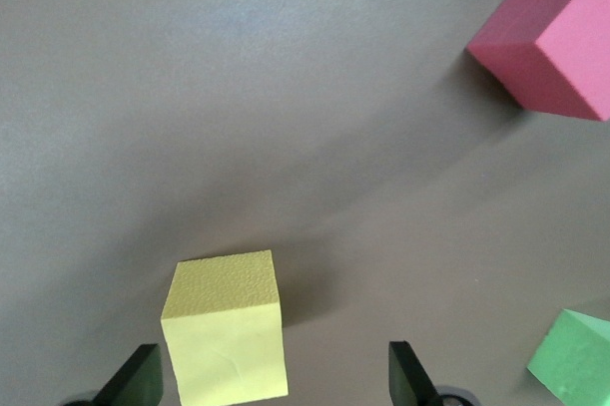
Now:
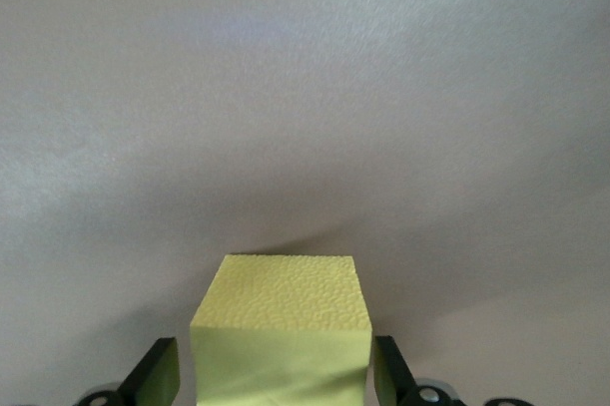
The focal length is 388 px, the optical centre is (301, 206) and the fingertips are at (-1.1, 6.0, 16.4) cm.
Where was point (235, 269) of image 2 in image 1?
[186, 273]
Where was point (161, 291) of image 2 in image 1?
[133, 297]
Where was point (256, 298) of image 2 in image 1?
[203, 293]
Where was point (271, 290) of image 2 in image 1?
[213, 285]
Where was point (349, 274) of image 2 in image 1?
[268, 264]
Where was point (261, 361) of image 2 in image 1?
[212, 334]
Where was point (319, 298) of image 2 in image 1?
[246, 286]
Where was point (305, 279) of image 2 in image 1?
[237, 273]
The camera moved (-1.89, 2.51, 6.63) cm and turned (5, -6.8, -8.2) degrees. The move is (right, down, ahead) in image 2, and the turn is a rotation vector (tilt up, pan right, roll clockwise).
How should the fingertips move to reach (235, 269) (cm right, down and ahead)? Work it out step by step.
Match in image 1: (186, 273)
Lens distortion: small
Corrected for the turn = (186, 273) rotated by (-5, 6.8, 8.2) degrees = (222, 292)
Disparity in y = 292 - 269 = 23 px
Pixels from centre = 292 - 206 = 86 px
Depth = (focal length * move down - pixels from centre * move ahead) / disparity = (388 * 2.51 - 86 * 6.63) / 23 = (973.88 - 570.18) / 23 = 403.7 / 23 = 17.6 cm
Right of the camera = (x - centre x) * depth / focal length = (235 - 301) * 17.6 / 388 = -3.0 cm
Down from the camera = (y - centre y) * depth / focal length = (269 - 206) * 17.6 / 388 = 2.9 cm
From the fingertips = (right, down, depth) - fingertips = (-3.0, 2.9, 17.6) - (-1.1, 6.0, 16.4) = (-1.9, -3.1, 1.2) cm
Would closing now pinch that exact spot? no
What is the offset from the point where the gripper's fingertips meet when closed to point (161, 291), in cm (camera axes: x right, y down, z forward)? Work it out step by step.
Match in image 1: (133, 297)
Lens distortion: small
Corrected for the turn = (133, 297) rotated by (-5, 6.8, 8.2) degrees = (169, 307)
Disparity in y = 307 - 291 = 16 px
Pixels from centre = 307 - 206 = 101 px
Depth = (focal length * move down - pixels from centre * move ahead) / disparity = (388 * 2.51 - 101 * 6.63) / 16 = (973.88 - 669.63) / 16 = 304.25 / 16 = 19.0 cm
Right of the camera = (x - centre x) * depth / focal length = (161 - 301) * 19.0 / 388 = -6.9 cm
Down from the camera = (y - centre y) * depth / focal length = (291 - 206) * 19.0 / 388 = 4.2 cm
From the fingertips = (right, down, depth) - fingertips = (-6.9, 4.2, 19.0) - (-1.1, 6.0, 16.4) = (-5.8, -1.8, 2.6) cm
Would closing now pinch that exact spot? no
